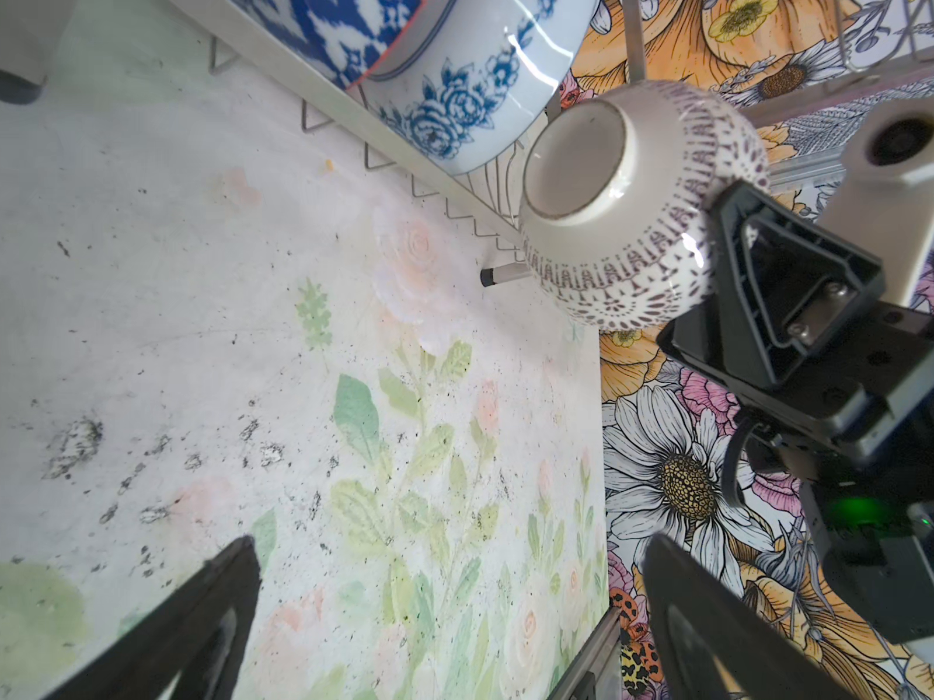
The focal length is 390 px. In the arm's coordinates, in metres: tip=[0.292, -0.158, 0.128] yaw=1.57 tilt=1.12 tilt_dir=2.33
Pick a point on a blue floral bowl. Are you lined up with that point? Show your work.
Blue floral bowl: pixel (465, 81)
Where the gripper would land, going straight down: (202, 510)
Offset right in the picture ≈ 0.019 m
Offset up in the picture ≈ 0.144 m
Picture right, in the arm's axes = (cos(yaw), sin(yaw)) = (cos(1.57), sin(1.57)) = (0.001, 1.000)
Picture up, in the arm's axes = (-sin(yaw), cos(yaw)) = (-1.000, 0.001)
Move = offset right × picture right + offset up × picture up = 0.019 × (0.001, 1.000) + 0.144 × (-1.000, 0.001) = (-0.144, 0.019) m
New position = tip + move = (0.292, -0.158) + (-0.144, 0.019) = (0.148, -0.139) m
Length of the move = √((-0.144)² + 0.019²) = 0.145 m
Lined up (within 0.02 m)? 0.145 ≥ 0.02, so no
